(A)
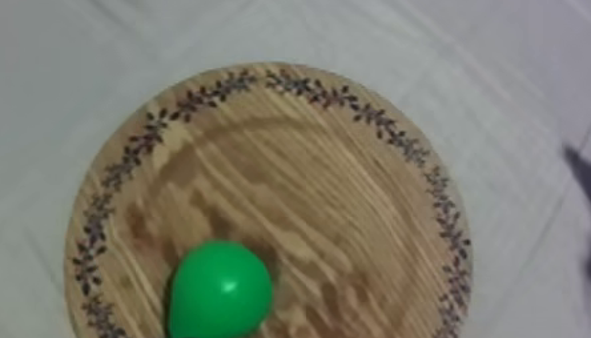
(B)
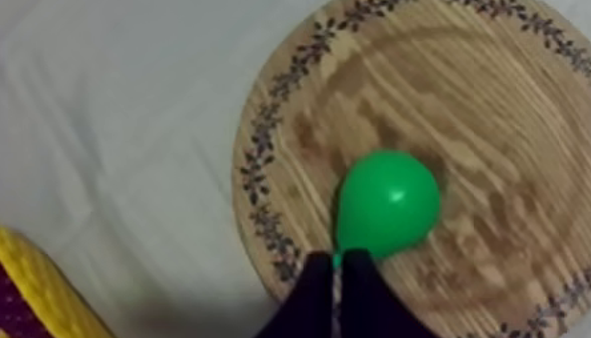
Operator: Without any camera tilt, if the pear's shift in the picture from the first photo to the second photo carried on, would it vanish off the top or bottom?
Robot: Top.
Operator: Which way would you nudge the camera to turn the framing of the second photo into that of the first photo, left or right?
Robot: Right.
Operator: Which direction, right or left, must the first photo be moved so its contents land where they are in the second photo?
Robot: Right.
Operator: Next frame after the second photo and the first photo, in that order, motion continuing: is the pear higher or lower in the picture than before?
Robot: Lower.
